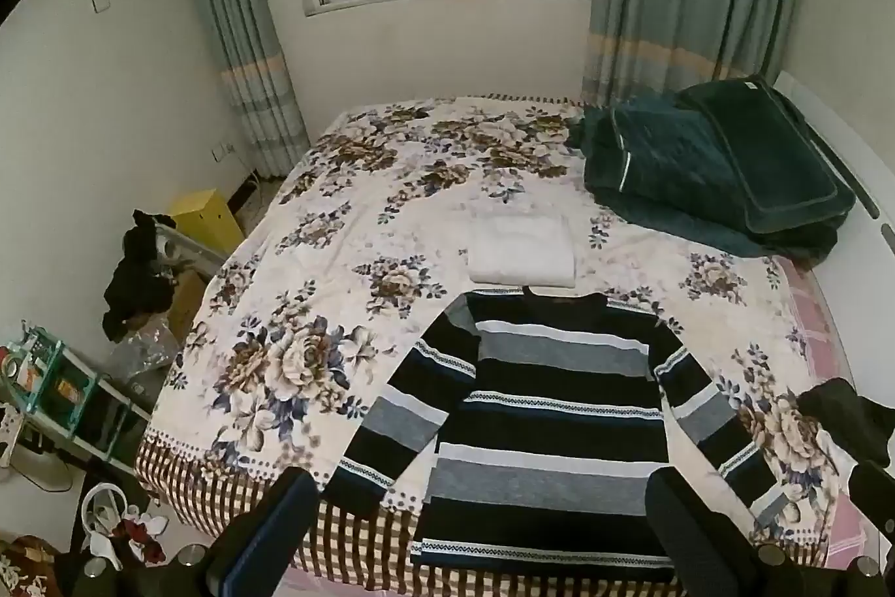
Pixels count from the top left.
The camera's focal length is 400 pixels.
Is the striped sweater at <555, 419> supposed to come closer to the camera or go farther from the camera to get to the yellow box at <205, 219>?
Farther.
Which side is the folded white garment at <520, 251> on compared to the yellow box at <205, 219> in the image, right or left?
Right.
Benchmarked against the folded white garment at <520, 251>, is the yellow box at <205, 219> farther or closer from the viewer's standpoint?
Farther.
